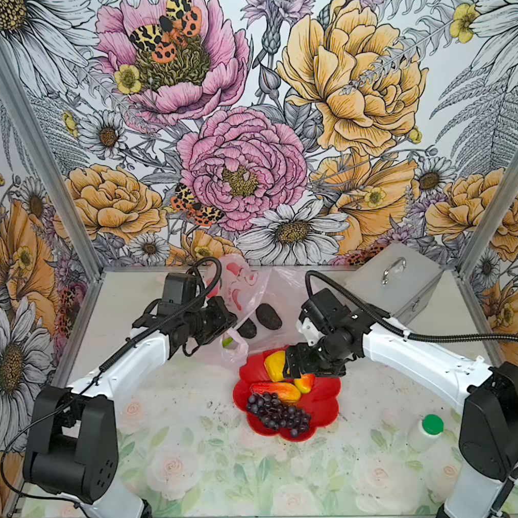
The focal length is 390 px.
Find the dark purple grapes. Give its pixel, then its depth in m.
(273, 413), 0.873 m
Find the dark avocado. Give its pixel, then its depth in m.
(265, 313), 1.085 m
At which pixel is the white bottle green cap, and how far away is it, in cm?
(422, 438), 81.9 cm
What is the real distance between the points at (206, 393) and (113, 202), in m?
0.602
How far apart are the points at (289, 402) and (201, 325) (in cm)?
31.9
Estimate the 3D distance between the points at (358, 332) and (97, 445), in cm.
39.8
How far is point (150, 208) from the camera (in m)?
1.121
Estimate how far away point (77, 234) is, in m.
1.150
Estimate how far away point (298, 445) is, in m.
0.879
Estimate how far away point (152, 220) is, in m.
1.155
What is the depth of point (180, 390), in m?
0.973
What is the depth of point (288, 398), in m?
0.918
